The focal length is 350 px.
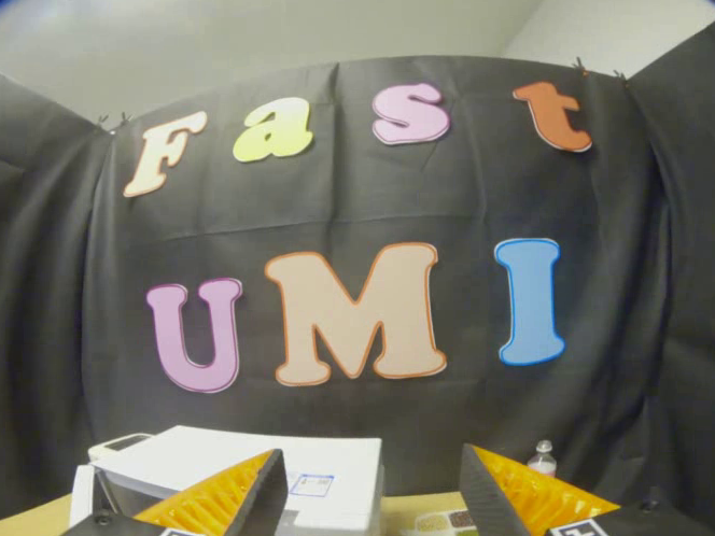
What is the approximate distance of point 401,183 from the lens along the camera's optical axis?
0.78 metres

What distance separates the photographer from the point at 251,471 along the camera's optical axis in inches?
4.50

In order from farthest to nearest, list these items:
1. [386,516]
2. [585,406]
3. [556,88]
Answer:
[556,88], [585,406], [386,516]

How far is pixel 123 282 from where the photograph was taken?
826 millimetres

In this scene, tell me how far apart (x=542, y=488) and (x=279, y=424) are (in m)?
0.73

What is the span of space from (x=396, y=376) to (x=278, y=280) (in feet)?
1.16

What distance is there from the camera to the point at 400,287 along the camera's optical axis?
72.8cm

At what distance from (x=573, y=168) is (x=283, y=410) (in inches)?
38.42

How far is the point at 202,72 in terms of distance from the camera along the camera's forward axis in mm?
1064

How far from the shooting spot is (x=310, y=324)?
0.73m

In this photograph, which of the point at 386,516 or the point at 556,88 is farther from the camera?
the point at 556,88

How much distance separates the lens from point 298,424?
0.69 meters

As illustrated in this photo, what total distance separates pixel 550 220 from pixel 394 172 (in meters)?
0.39

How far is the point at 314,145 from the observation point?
0.83 meters

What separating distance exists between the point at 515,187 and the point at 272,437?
801 mm

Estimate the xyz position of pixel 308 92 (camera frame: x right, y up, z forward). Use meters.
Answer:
(-0.143, 0.582, 0.875)

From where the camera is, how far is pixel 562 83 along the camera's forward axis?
0.78m

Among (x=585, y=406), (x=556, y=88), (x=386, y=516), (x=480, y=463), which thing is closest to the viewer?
(x=480, y=463)

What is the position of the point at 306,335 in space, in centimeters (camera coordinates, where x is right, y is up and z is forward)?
(-11.2, -16.3, 73.0)

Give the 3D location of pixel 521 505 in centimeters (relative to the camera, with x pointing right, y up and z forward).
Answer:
(5.6, -9.0, 8.1)

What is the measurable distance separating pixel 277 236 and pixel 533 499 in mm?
763

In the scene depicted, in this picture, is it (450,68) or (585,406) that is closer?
(585,406)

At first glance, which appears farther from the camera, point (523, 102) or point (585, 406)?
point (523, 102)
